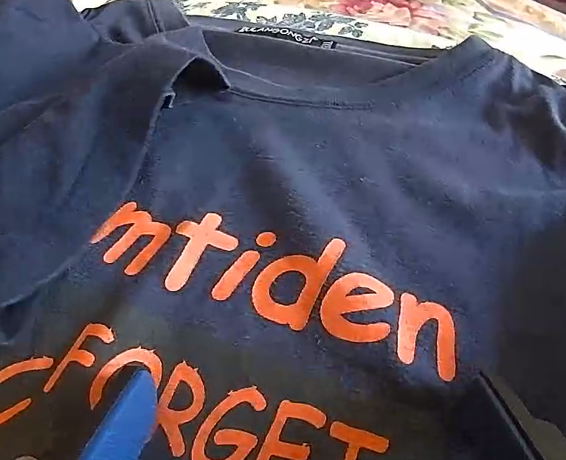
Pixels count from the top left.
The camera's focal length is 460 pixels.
From the camera, how far is point (505, 181)?
Answer:
155mm.
what depth is point (57, 373) at
Answer:
117mm.
quick check: point (263, 88) or point (204, 213) closer to cam?
Answer:
Point (204, 213).
What's the camera's distance to point (562, 18)?
Answer:
948mm.
What distance separates point (280, 289) from the camera?
Answer:
131mm.
